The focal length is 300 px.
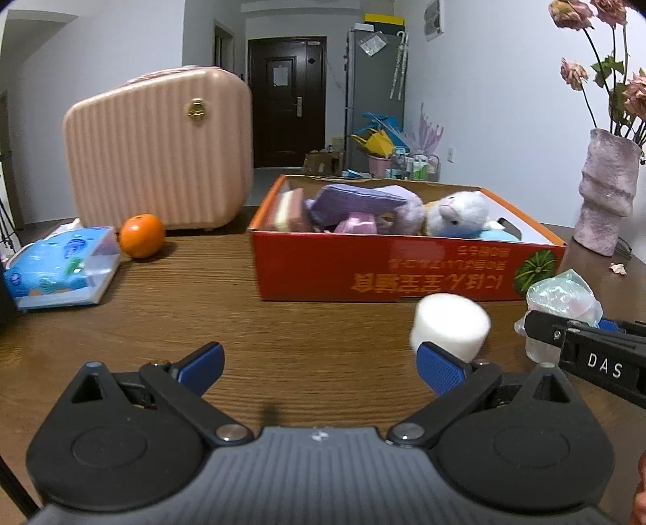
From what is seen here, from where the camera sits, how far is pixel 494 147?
3.757ft

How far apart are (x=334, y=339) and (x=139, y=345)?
0.547 feet

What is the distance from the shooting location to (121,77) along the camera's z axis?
187.8 centimetres

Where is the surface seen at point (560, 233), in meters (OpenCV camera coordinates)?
(0.504, -0.078, 0.486)

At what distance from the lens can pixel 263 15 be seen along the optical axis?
10.653 ft

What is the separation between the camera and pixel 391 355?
22.3 centimetres

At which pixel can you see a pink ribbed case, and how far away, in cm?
(162,150), 34.5 cm

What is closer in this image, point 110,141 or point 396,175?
point 110,141

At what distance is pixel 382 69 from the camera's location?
7.776 ft

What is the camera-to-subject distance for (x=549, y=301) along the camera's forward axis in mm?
157

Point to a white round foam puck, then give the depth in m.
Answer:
(447,325), 0.204 m

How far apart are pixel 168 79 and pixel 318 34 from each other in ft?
14.85

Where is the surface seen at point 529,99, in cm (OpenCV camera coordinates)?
(79.9, -65.5, 81.5)

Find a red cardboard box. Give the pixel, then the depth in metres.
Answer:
(403, 275), 0.263 metres

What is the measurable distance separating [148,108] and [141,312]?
0.27 meters

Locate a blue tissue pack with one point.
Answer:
(61, 269)

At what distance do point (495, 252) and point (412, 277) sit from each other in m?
0.09

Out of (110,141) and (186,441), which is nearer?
(186,441)

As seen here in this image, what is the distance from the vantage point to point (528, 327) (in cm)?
16.7

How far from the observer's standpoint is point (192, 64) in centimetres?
212.4

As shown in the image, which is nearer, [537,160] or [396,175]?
[537,160]
